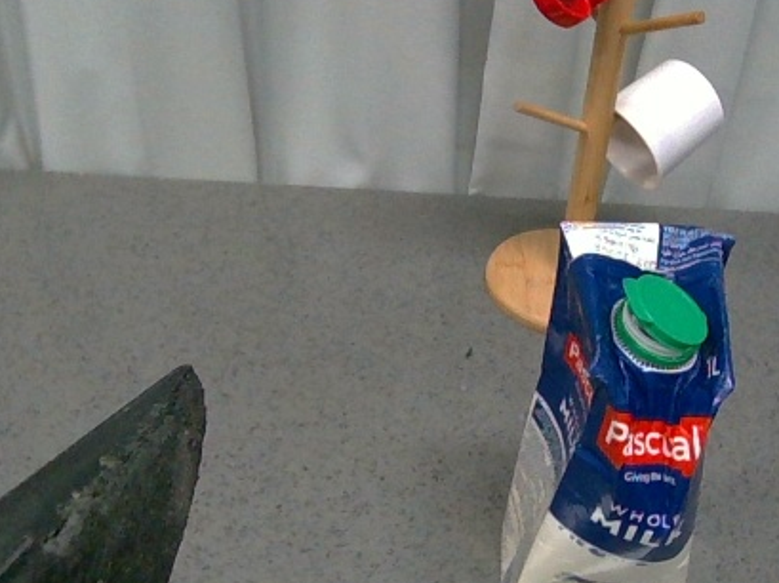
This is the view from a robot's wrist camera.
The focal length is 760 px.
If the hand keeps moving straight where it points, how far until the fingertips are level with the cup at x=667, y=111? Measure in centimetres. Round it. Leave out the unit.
41
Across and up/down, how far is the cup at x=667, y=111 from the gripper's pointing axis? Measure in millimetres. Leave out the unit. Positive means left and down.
-140, 103
